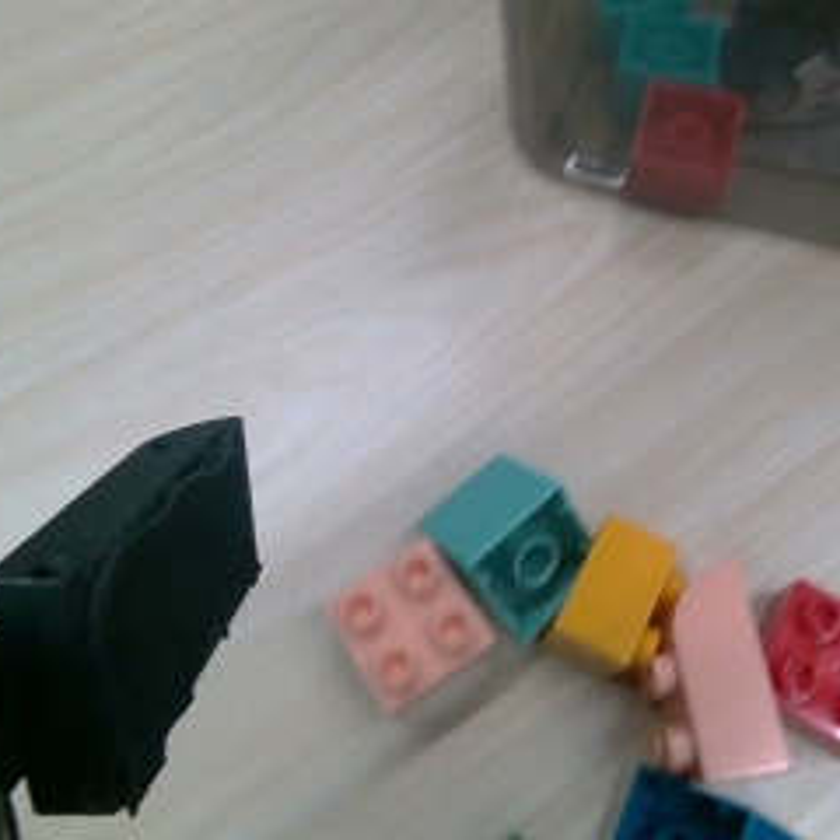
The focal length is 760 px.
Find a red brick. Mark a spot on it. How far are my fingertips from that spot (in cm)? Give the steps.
Where the fingertips would meet: at (557, 470), depth ≈ 11.4 cm
Red brick: at (687, 141), depth ≈ 22.8 cm
Forward = object depth - fingertip depth = 22.8 - 11.4 = 11.4 cm
Right of the fingertips ≈ 4.9 cm
Down from the fingertips ≈ -9.1 cm
Total distance = √(forward² + right² + down²) = √(11.4² + 4.9² + (-9.1)²) = 15.4 cm
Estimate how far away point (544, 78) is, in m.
0.223
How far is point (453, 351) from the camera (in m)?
0.239
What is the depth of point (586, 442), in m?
0.227
